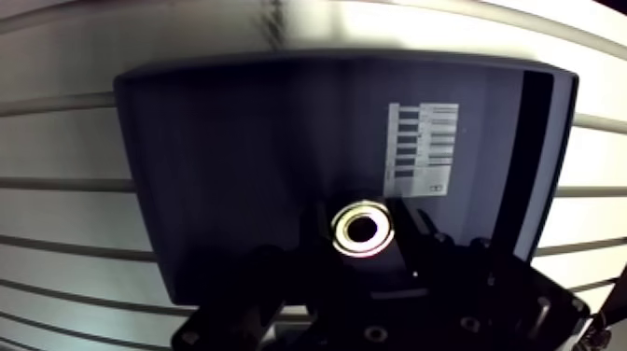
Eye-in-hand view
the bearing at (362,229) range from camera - 0.181 m
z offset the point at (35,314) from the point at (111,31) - 0.094 m
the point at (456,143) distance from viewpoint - 0.168 m
